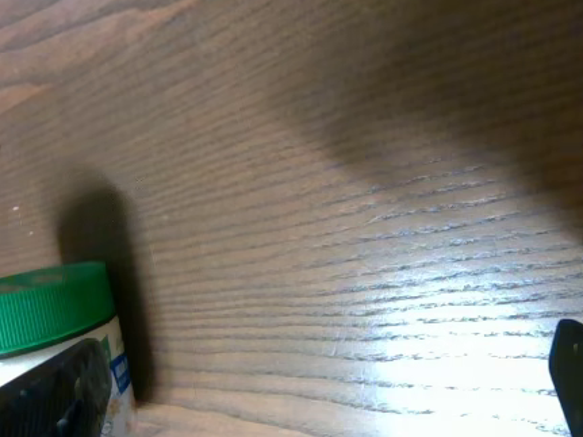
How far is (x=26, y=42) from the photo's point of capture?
8.91 inches

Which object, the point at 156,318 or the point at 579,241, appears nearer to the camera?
the point at 579,241

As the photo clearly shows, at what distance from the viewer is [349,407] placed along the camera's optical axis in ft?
0.546

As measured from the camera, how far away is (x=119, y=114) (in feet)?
0.660

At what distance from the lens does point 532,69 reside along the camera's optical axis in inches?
4.59

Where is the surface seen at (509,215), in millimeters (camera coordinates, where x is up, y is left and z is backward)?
(1, -65, -126)

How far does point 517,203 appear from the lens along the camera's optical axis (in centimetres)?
12.5

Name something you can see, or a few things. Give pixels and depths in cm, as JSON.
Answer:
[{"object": "jar", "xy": [25, 325], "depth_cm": 17.7}]

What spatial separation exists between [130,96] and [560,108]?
0.167 m

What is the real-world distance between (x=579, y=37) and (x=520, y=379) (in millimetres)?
101

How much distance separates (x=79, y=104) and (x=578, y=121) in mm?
208

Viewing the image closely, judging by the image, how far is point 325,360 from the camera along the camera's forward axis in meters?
0.168

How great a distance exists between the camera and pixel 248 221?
0.175 metres

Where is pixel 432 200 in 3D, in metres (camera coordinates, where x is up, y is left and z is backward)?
(0.006, -0.045, -0.137)

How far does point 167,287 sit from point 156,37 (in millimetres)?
109

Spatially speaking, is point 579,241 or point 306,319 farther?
point 306,319

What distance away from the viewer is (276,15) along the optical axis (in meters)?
0.153

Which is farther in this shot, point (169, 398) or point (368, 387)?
point (169, 398)
